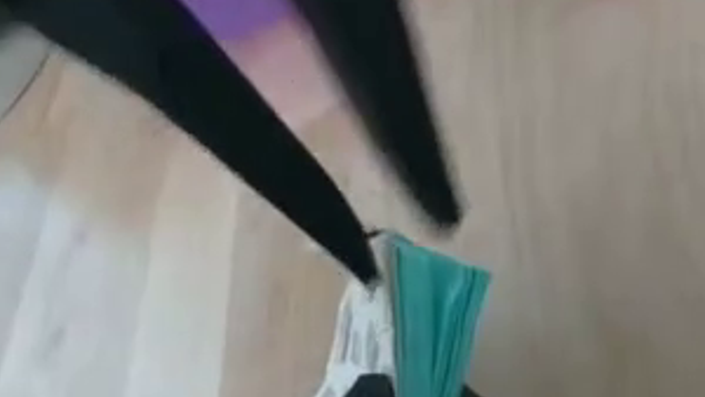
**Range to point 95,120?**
Maybe 39.5 centimeters.

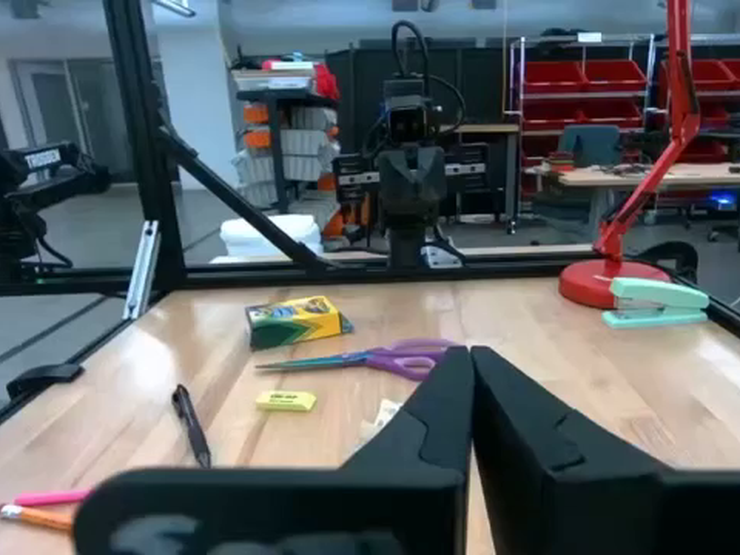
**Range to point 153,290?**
Maybe 76.0 centimeters.

